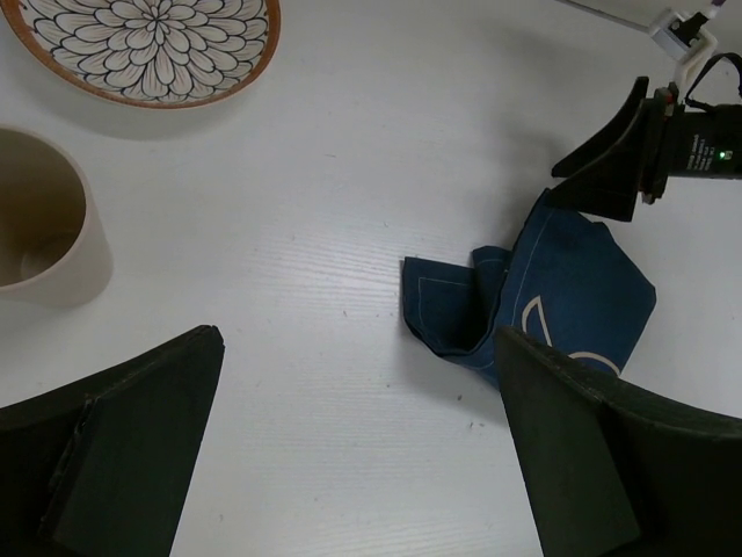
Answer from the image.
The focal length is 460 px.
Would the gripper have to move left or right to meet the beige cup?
Easy: left.
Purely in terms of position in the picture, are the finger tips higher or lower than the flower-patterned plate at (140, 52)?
The finger tips are lower in the picture.
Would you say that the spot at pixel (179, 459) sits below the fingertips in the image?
Yes.
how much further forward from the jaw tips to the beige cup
13.7 cm ahead.
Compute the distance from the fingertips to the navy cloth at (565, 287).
About 34.5 cm.
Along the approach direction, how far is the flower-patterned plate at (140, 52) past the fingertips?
31.4 cm forward.
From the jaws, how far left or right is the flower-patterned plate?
Best guess: 19.2 cm to the left.
